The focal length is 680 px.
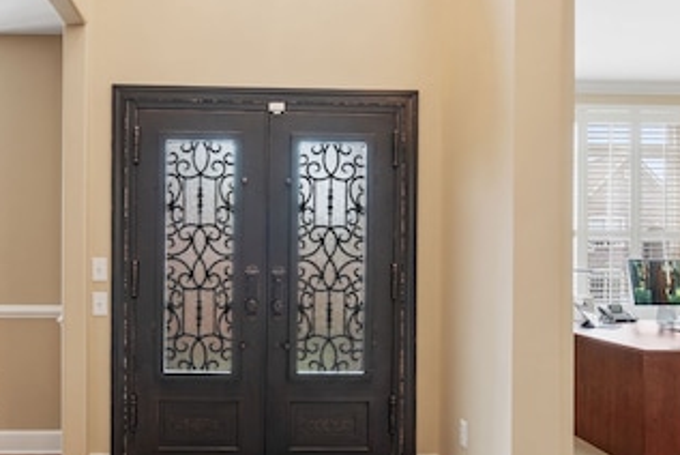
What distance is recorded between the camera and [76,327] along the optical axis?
362 centimetres

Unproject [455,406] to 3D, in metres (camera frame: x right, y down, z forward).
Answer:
(0.61, 0.98, 3.73)

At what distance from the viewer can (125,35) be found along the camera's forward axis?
3829mm

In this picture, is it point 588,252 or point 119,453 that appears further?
point 588,252

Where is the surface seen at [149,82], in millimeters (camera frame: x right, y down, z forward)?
(-1110, -831, 3837)

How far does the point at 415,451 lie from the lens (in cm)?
396

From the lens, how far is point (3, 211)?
13.7ft

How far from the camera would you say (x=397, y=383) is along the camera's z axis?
156 inches

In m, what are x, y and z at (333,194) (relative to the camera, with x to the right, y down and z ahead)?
(-0.05, -0.19, 3.97)

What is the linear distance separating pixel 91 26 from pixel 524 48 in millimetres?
2359

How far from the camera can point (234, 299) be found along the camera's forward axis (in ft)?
12.7

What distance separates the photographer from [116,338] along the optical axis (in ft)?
12.2

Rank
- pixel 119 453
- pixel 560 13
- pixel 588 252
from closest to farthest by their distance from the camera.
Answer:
pixel 560 13 → pixel 119 453 → pixel 588 252

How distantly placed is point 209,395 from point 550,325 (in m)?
1.93

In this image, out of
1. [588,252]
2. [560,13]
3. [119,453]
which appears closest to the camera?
[560,13]

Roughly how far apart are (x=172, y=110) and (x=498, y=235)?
1939 millimetres

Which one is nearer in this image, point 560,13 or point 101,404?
point 560,13

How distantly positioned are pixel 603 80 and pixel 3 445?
19.6ft

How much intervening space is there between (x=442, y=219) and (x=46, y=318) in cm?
257

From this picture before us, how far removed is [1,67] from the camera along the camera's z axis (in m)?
4.22

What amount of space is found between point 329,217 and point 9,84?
2.26 metres

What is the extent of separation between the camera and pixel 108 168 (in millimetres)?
3757

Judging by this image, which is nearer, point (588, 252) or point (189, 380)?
point (189, 380)
